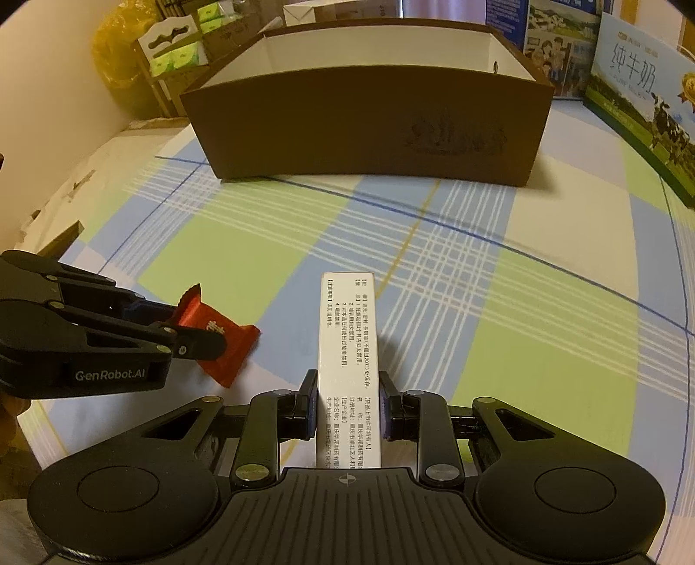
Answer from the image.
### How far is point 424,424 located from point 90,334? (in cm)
Approx. 12.3 cm

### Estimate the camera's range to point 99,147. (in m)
Approx. 1.151 m

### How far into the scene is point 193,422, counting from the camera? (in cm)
Approx. 8.0 cm

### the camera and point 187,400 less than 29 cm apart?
Yep

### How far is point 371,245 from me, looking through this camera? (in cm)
Approx. 26.4 cm

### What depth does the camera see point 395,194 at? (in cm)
Approx. 29.3 cm

